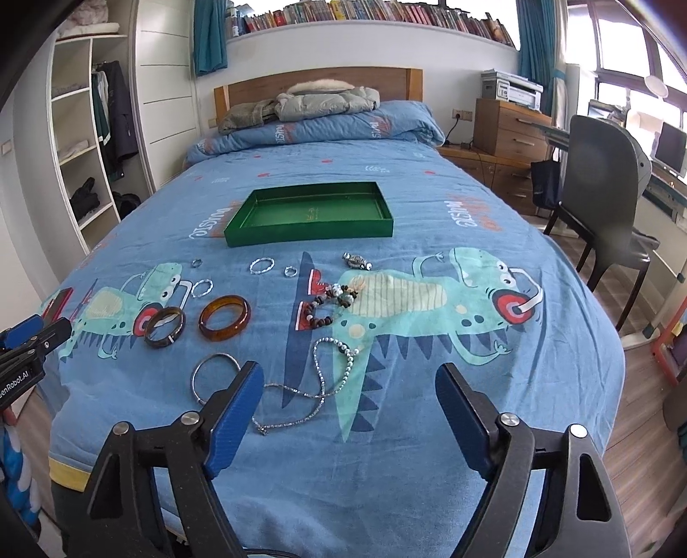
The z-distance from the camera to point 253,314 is 0.328 meters.
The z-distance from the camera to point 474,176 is 1.550 meters.
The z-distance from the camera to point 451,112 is 1.599 meters.
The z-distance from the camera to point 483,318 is 0.307 meters.
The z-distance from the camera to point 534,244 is 0.445 meters.
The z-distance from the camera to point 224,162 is 1.133 meters.
